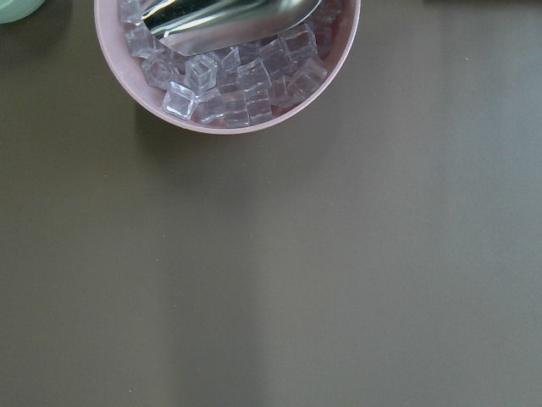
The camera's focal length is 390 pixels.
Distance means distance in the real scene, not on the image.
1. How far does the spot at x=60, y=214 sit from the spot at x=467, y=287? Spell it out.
forty centimetres
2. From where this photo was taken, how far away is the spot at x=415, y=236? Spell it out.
thirty-seven centimetres
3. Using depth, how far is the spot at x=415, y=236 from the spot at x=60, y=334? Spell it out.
thirty-six centimetres
